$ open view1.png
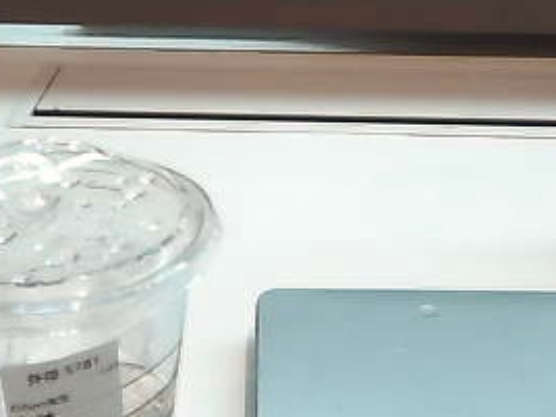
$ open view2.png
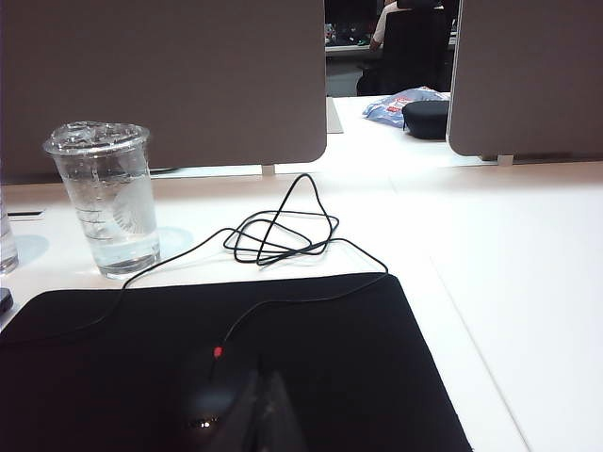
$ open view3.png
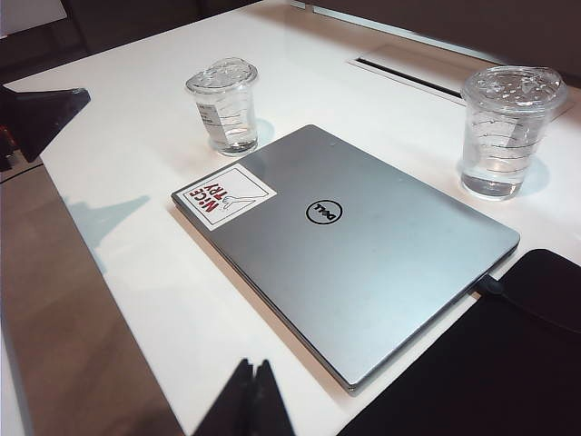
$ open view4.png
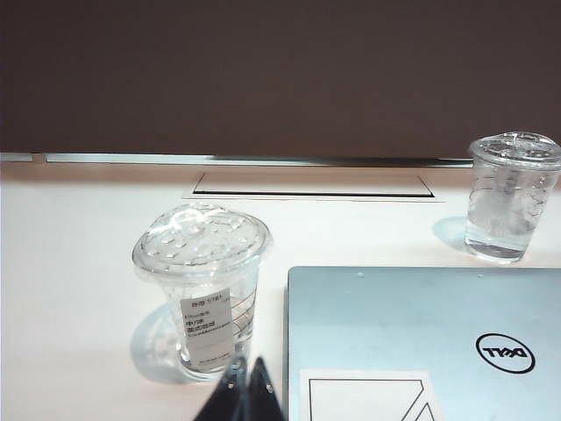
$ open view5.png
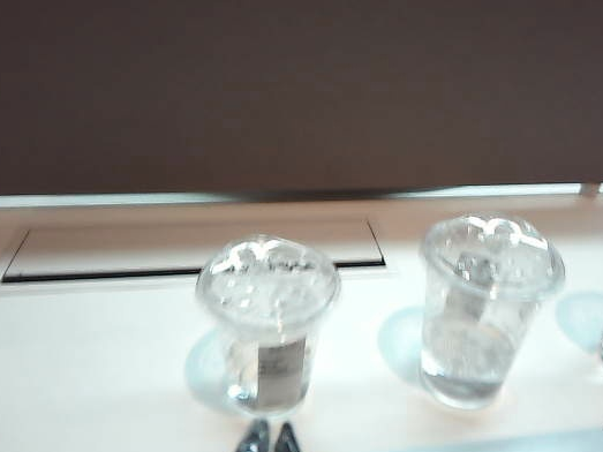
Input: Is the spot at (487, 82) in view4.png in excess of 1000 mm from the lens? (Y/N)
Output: N
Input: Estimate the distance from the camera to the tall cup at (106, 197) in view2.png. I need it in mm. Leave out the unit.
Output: 414
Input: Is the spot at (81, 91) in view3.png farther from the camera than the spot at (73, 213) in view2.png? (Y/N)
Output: N
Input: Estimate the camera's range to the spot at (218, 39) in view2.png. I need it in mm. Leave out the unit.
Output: 636
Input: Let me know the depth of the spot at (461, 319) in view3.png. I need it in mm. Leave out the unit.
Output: 359
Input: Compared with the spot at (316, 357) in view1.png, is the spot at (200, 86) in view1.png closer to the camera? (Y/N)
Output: N
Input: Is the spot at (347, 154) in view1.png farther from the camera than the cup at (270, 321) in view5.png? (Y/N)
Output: Y
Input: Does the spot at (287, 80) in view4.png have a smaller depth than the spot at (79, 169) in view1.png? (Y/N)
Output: N
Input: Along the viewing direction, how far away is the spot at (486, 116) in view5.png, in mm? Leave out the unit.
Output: 617
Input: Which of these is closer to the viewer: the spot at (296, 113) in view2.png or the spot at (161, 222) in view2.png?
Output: spot at (161, 222) in view2.png
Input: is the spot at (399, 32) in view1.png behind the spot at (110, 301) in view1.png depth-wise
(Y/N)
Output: Y
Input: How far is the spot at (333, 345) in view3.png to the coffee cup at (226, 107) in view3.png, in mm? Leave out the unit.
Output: 343
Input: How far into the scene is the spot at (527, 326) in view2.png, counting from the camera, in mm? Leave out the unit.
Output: 365
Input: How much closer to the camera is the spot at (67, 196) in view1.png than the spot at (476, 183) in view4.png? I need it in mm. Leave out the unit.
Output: 154
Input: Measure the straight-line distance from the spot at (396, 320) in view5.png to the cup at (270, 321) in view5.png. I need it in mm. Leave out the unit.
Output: 195
